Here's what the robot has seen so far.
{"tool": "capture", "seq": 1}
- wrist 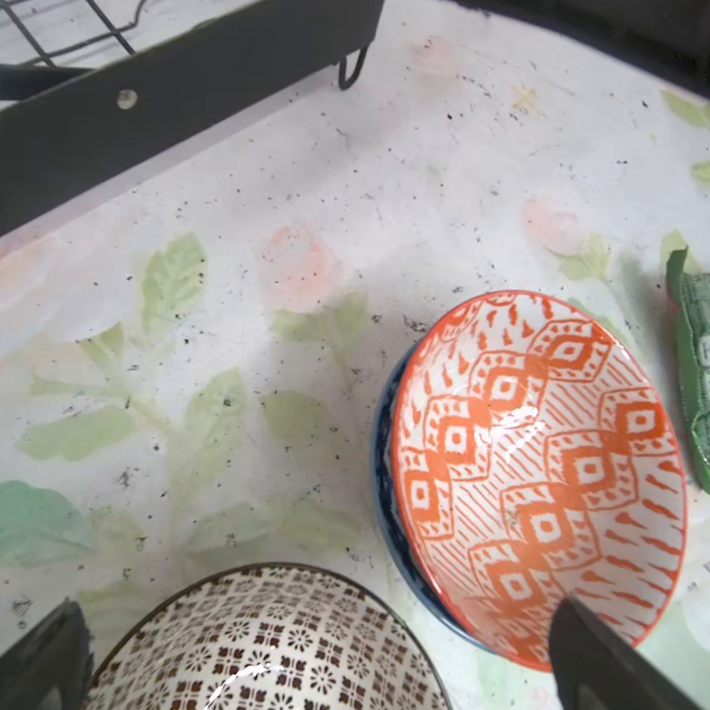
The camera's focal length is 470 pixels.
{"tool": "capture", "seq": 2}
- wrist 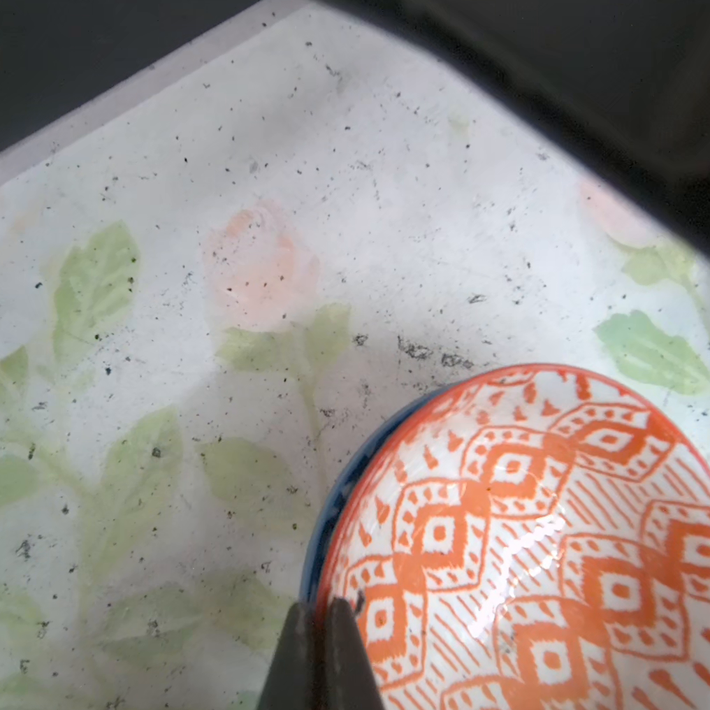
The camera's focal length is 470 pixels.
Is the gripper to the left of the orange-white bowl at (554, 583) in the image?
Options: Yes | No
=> Yes
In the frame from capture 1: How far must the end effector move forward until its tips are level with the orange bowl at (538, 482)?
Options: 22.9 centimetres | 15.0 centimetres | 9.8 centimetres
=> 9.8 centimetres
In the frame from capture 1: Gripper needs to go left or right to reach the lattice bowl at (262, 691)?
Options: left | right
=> left
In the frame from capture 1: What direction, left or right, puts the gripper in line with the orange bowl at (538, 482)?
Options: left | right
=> right
